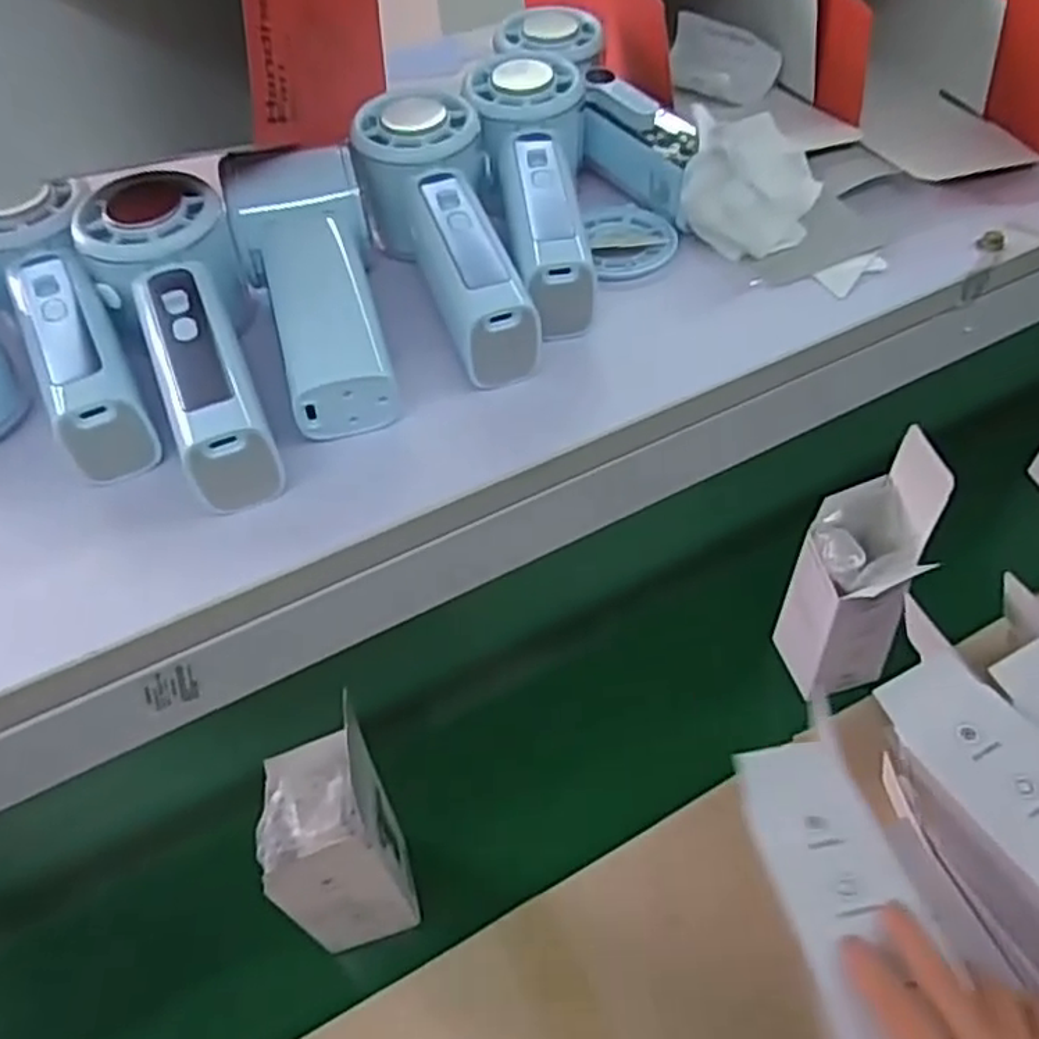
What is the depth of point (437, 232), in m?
0.33
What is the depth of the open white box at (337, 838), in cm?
59.2
